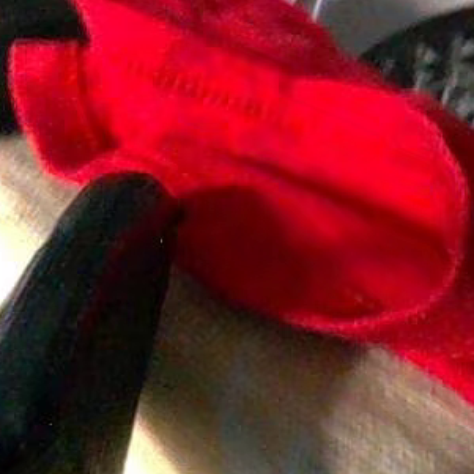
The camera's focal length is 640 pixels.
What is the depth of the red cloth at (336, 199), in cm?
10.3
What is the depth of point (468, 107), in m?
0.479
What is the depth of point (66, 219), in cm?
7.9
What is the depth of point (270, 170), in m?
0.108
